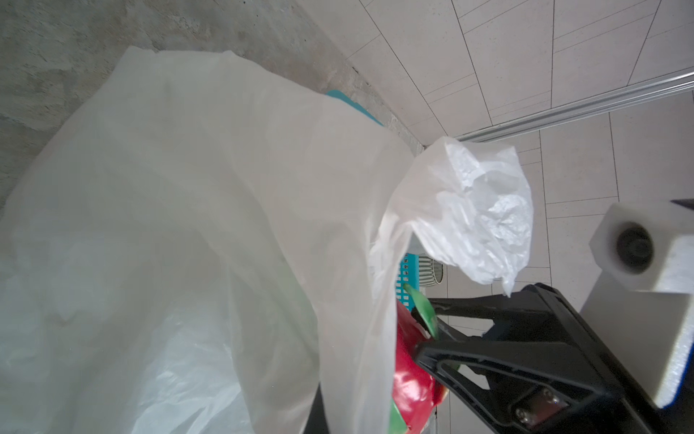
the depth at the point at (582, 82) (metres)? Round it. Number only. 0.57
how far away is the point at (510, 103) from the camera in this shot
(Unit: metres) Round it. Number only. 0.65
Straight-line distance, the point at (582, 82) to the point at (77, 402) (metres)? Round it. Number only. 0.97
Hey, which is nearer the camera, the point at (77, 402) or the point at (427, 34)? point at (77, 402)
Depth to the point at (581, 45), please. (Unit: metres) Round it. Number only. 0.48
